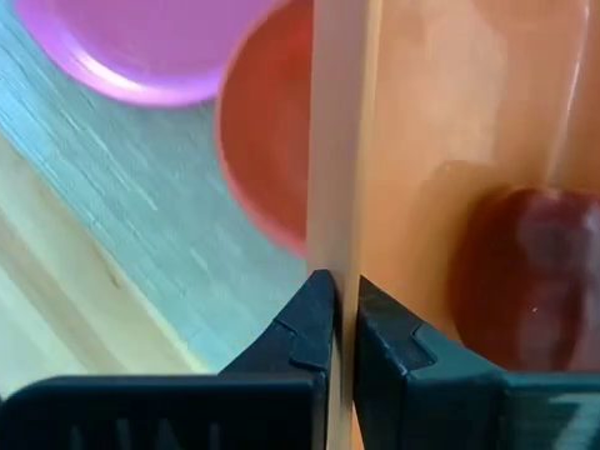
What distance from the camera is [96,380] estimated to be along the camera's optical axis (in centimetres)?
3.5

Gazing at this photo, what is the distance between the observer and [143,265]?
29.5cm

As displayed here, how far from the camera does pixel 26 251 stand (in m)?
0.300

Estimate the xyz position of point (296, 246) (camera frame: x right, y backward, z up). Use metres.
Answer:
(-0.002, -0.220, -0.012)

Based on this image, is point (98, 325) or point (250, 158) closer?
point (250, 158)

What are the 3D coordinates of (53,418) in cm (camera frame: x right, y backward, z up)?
(-2.1, -3.5, -1.6)

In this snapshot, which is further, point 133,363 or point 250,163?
point 133,363

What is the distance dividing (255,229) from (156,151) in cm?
8.7

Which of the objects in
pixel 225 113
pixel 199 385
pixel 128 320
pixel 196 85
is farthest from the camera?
pixel 128 320

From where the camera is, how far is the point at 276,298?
11.49 inches

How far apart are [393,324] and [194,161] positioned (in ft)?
0.773

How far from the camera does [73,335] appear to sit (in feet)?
1.005

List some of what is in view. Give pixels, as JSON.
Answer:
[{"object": "orange tray", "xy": [495, 149]}, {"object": "red apple", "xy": [551, 281]}]

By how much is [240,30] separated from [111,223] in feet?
0.526

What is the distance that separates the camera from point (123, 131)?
0.284 m

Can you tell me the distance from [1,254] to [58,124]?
10.6 centimetres

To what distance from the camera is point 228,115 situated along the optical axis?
0.706ft

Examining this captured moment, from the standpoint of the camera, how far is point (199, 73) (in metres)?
0.270
